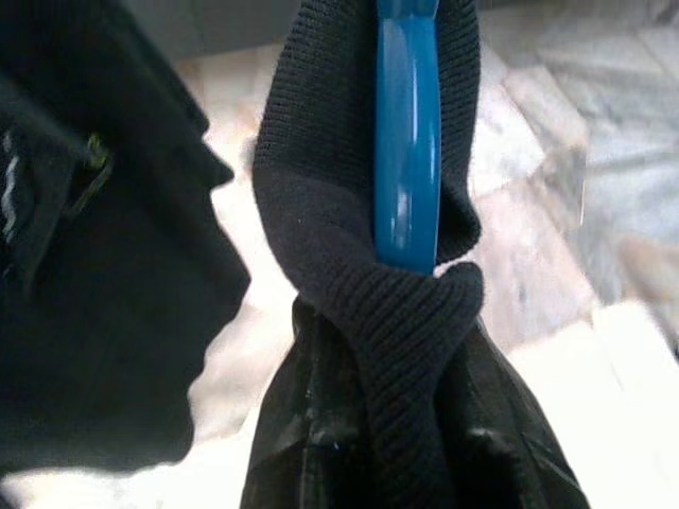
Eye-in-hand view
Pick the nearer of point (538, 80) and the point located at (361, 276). The point located at (361, 276).
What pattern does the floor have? It looks like irregular pieces of pale, pinkish and grey stone fitted together.
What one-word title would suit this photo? Fabric
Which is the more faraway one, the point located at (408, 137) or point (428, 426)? The point located at (408, 137).
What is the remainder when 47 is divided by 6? The remainder is 5.
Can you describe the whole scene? A strip of dark ribbed fabric hangs in the middle of the view, with a glossy blue object in front of it. More dark cloth is on the left, and a pale stone-patterned floor lies below, lit brightly towards the bottom.
